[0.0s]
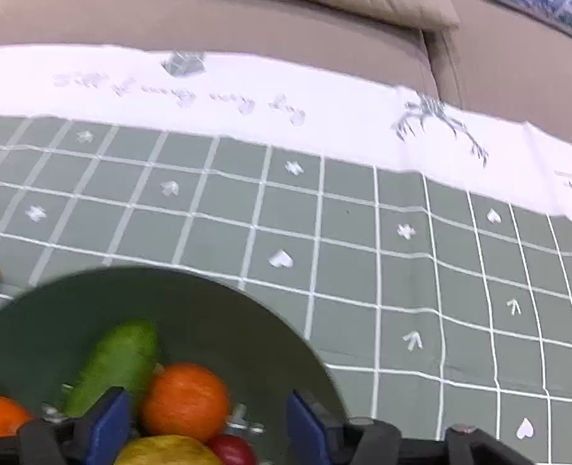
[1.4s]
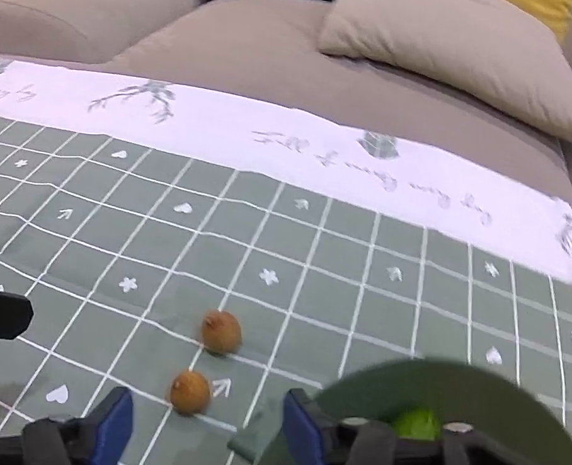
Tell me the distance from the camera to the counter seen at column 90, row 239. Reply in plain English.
Roughly 37.0 centimetres from the viewpoint.
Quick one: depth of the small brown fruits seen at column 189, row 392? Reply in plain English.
The small brown fruits seen at column 189, row 392 sit about 26.5 centimetres away.
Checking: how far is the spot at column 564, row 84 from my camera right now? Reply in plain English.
That's 63.1 centimetres.
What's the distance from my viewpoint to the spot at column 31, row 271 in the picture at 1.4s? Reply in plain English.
It's 33.5 centimetres away.
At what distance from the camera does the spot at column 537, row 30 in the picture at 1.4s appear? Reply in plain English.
I'd say 74.8 centimetres.
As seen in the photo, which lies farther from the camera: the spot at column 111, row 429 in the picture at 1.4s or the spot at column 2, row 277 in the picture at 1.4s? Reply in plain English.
My answer is the spot at column 2, row 277 in the picture at 1.4s.
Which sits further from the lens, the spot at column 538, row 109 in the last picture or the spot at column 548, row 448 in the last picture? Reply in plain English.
The farther one is the spot at column 538, row 109 in the last picture.
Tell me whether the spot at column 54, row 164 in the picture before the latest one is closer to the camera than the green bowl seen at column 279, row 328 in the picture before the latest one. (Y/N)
N.
